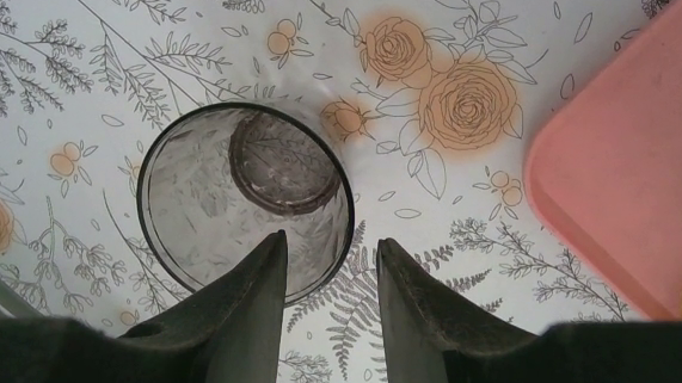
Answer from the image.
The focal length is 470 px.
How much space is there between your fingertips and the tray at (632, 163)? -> About 5.9 in.
